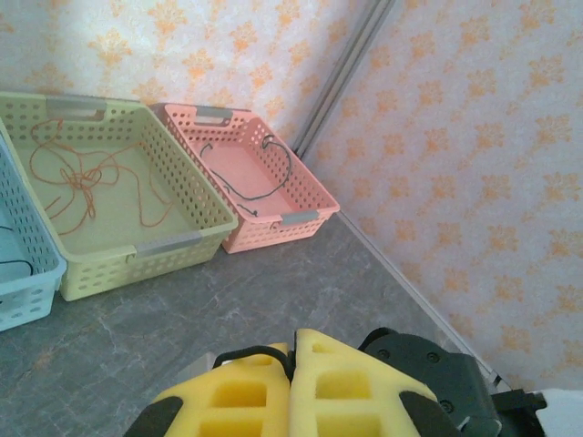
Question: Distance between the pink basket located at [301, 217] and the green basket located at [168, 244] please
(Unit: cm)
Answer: 22.1 centimeters

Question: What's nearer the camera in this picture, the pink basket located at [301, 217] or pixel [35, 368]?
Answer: pixel [35, 368]

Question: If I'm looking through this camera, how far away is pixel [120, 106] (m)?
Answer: 0.555 meters

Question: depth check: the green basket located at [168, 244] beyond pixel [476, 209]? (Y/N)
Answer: N

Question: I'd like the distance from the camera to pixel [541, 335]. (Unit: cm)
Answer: 62.5 centimeters

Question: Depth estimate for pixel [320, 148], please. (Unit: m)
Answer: 0.909 meters

